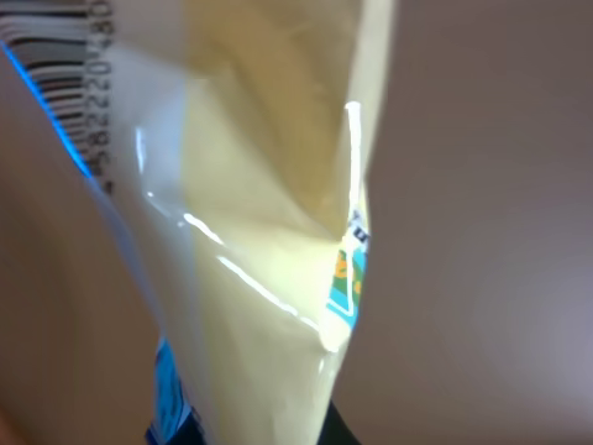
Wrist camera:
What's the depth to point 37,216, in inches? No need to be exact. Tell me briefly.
Point 37,216 appears at a camera distance of 10 in.
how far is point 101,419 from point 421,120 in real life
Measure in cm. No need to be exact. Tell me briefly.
The distance from point 421,120 to point 101,419 is 37 cm.
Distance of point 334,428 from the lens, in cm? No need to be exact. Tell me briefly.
Point 334,428 is at a depth of 6 cm.
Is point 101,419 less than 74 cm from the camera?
yep
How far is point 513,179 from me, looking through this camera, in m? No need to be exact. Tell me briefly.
The distance between the lens and point 513,179 is 0.33 m.
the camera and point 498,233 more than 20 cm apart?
yep
